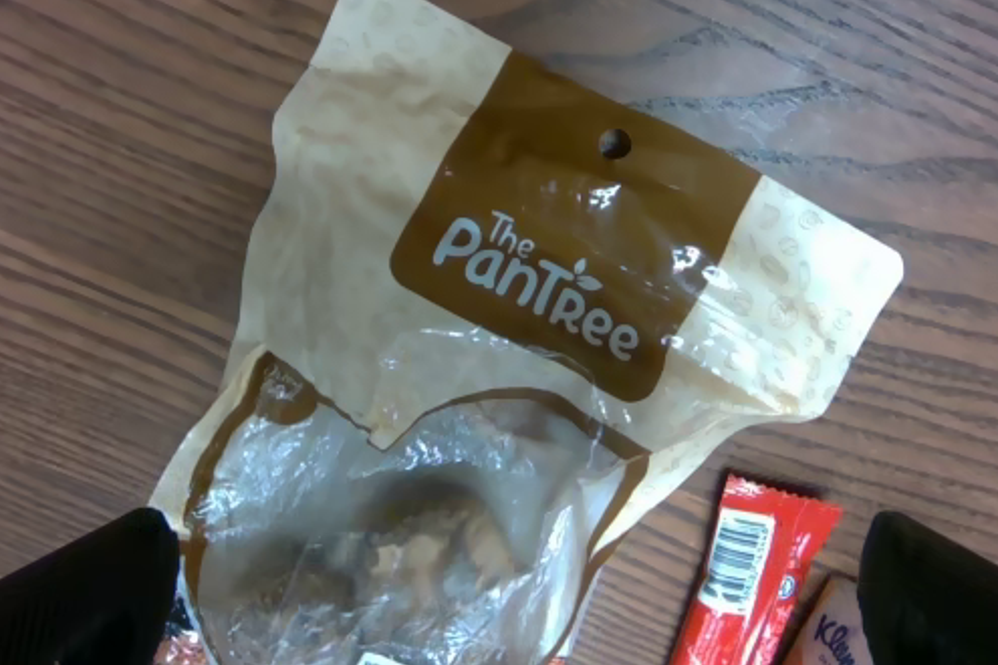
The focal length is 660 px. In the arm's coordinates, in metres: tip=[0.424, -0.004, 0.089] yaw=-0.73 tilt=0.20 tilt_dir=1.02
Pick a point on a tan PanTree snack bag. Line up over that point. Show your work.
Tan PanTree snack bag: at (549, 297)
Going straight down, the gripper lands at: (515, 384)
Gap right in the picture ≈ 0.008 m
Gap up in the picture ≈ 0.022 m
Picture right, in the arm's axes = (cos(yaw), sin(yaw)) = (cos(-0.73), sin(-0.73)) = (0.745, -0.667)
Picture up, in the arm's axes = (-sin(yaw), cos(yaw)) = (0.667, 0.745)
Move = gap right × picture right + gap up × picture up = 0.008 × (0.745, -0.667) + 0.022 × (0.667, 0.745) = (0.021, 0.011) m
New position = tip + move = (0.424, -0.004) + (0.021, 0.011) = (0.445, 0.007) m
Distance to move = √(0.021² + 0.011²) = 0.024 m
Lined up before moving (within 0.02 m)? 0.024 ≥ 0.02, so no
